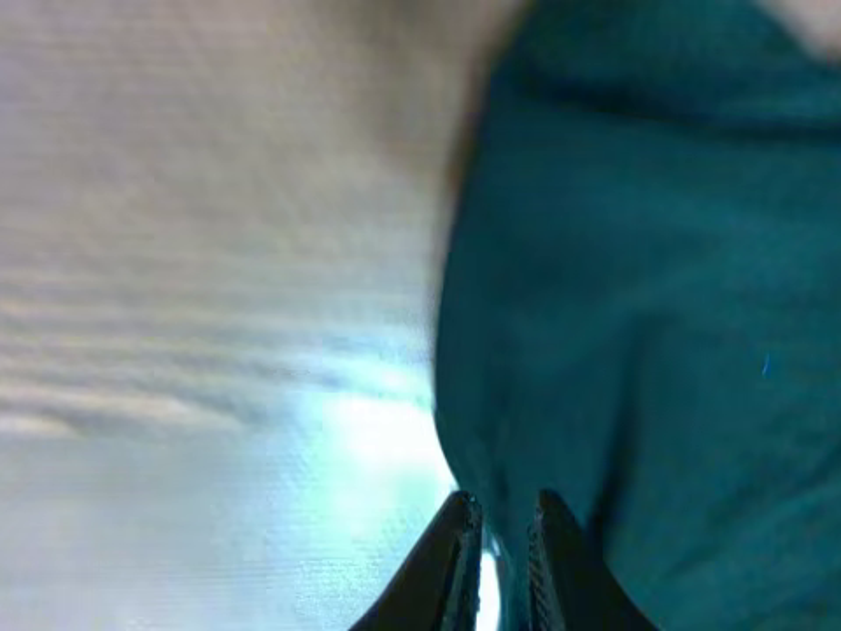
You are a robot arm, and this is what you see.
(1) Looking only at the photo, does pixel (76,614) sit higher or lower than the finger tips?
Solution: In the photo, pixel (76,614) appears lower than the finger tips.
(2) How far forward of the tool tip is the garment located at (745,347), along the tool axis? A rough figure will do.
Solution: Something like 126 mm.
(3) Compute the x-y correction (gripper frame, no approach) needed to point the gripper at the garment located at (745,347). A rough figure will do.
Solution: It's 99 mm right and 38 mm down in the gripper's frame.
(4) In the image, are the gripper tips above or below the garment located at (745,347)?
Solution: In the image, the gripper tips are below the garment located at (745,347).
